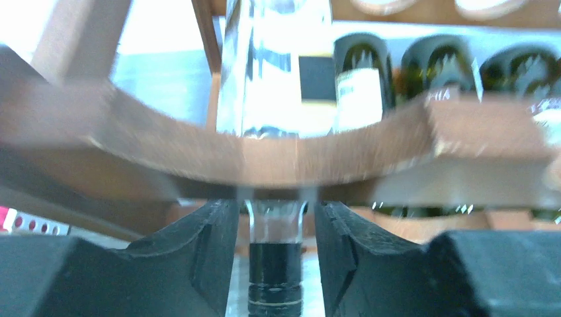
the wine bottle at (437, 61) distance (gripper tips): 0.268 meters
